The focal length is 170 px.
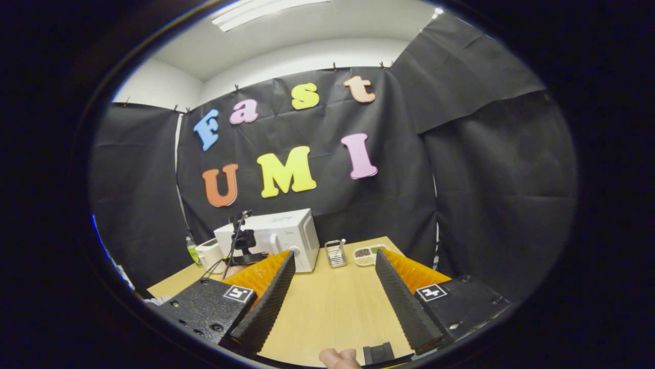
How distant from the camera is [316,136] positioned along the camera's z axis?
3.277 ft

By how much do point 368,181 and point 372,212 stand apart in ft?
0.709

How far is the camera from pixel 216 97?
0.969 meters

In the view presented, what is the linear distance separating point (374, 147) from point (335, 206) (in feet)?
1.530

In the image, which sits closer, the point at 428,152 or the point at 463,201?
the point at 463,201

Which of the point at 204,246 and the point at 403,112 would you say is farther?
the point at 403,112

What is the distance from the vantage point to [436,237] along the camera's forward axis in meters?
0.941

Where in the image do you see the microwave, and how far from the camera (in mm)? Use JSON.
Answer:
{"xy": [279, 233], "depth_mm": 556}

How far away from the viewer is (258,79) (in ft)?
3.239

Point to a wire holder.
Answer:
[335, 254]

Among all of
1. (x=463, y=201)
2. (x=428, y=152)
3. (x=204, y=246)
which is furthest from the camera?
(x=428, y=152)

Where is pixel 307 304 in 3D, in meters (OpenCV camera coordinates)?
(-0.060, 0.381, 0.363)

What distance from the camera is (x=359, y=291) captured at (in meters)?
0.403

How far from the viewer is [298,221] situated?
586mm

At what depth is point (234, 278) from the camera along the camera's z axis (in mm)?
82

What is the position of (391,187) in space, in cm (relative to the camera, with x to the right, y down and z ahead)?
(39.2, -0.4, 97.4)

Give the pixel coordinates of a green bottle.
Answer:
(192,249)

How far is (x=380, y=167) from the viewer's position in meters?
0.973

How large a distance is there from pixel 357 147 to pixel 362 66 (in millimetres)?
882

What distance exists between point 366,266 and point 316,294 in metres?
0.233
